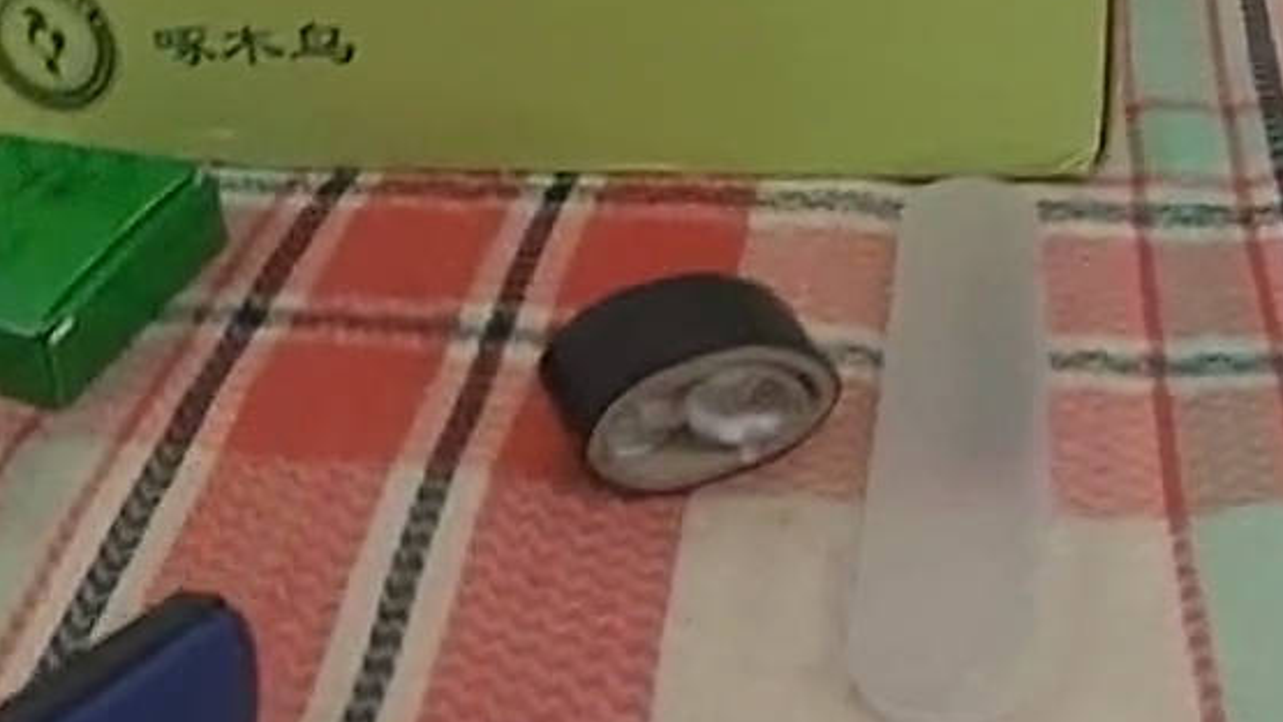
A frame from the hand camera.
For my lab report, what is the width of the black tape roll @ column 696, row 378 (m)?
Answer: 0.040
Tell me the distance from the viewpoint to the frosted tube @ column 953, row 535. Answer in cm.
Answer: 26.5
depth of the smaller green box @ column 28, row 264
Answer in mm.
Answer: 304
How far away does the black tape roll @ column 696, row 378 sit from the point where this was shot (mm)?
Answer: 269
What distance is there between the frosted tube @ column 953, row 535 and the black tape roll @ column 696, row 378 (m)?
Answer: 0.047
